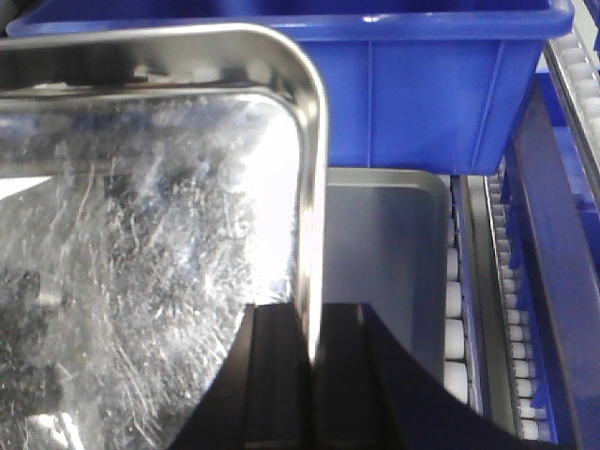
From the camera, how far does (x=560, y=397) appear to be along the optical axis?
0.918ft

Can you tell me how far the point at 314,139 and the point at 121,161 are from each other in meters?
0.078

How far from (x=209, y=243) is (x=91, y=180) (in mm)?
65

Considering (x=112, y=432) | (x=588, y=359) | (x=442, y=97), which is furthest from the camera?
(x=442, y=97)

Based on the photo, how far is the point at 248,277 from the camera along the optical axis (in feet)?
0.517

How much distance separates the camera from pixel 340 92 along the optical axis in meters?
0.388

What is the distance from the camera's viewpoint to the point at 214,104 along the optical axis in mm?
183

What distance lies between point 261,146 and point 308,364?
0.090 m

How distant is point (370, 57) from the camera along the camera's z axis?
35.7cm

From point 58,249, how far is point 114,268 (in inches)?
1.18

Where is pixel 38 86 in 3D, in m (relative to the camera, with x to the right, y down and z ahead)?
(-0.114, -0.054, 0.205)

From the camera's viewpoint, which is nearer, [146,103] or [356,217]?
[146,103]

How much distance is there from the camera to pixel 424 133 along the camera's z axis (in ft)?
1.375

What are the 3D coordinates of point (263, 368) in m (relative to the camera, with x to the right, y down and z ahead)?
(-0.007, 0.029, 0.086)

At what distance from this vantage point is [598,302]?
303 mm

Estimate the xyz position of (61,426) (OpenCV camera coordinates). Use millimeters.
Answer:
(-81, 74, 160)

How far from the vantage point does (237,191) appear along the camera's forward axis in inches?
6.50

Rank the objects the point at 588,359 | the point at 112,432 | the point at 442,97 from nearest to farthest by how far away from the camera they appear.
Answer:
the point at 112,432 → the point at 588,359 → the point at 442,97

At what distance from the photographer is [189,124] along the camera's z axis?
0.588 ft

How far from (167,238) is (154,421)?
62 mm

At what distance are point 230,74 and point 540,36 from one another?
244 mm

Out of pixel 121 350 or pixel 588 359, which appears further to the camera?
pixel 588 359

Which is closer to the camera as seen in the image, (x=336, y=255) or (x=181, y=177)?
(x=181, y=177)
